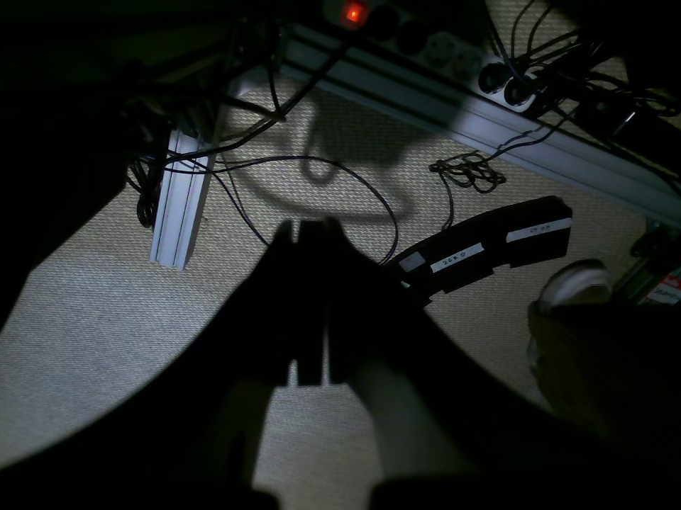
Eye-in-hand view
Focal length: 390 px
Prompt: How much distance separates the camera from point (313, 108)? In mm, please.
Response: ~690 mm

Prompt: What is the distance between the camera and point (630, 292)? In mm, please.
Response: ~926 mm

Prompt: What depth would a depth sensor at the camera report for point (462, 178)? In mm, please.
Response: ~777 mm

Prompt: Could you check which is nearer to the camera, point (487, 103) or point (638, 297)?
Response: point (487, 103)

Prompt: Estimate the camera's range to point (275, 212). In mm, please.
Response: ~799 mm

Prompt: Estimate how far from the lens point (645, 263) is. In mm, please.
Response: ~884 mm

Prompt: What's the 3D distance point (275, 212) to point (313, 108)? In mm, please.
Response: ~222 mm

